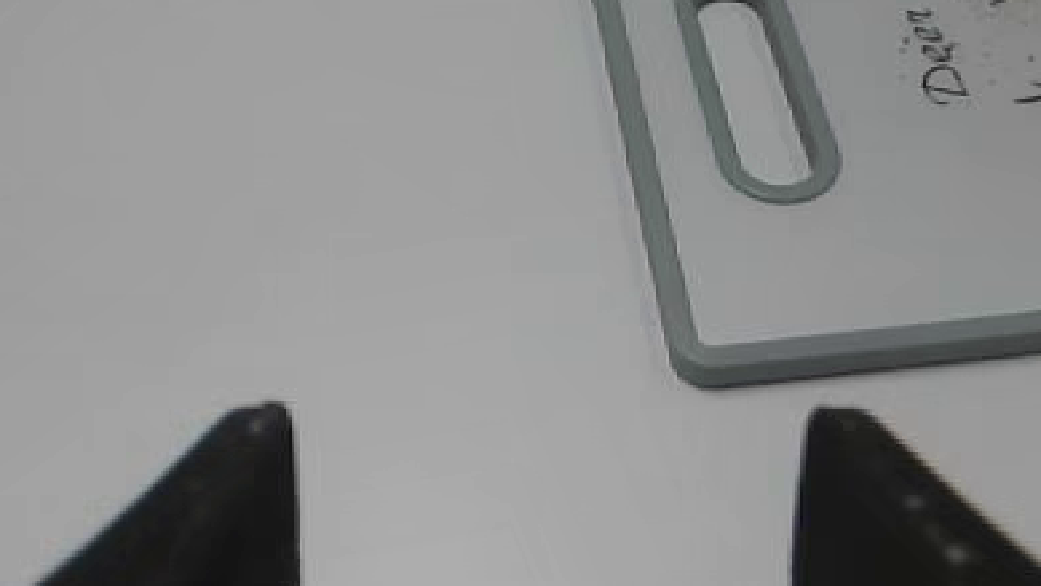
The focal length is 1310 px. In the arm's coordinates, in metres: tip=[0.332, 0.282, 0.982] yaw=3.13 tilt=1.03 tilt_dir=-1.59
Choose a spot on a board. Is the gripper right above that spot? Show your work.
Board: pixel (863, 338)
Spot straight below the gripper: below the picture
Offset right in the picture ~ 0.098 m
Offset up in the picture ~ 0.149 m
Picture right, in the arm's axes = (cos(yaw), sin(yaw)) = (cos(3.13), sin(3.13)) = (-1.000, 0.012)
Picture up, in the arm's axes = (-sin(yaw), cos(yaw)) = (-0.012, -1.000)
Move = offset right * picture right + offset up * picture up = 0.098 * (-1.000, 0.012) + 0.149 * (-0.012, -1.000) = (-0.100, -0.148) m
Goal = tip + move = (0.332, 0.282) + (-0.100, -0.148) = (0.232, 0.134) m
Length of the move = sqrt((-0.100)**2 + (-0.148)**2) = 0.179 m
Lined up (within 0.02 m)? 0.179 >= 0.02, so no
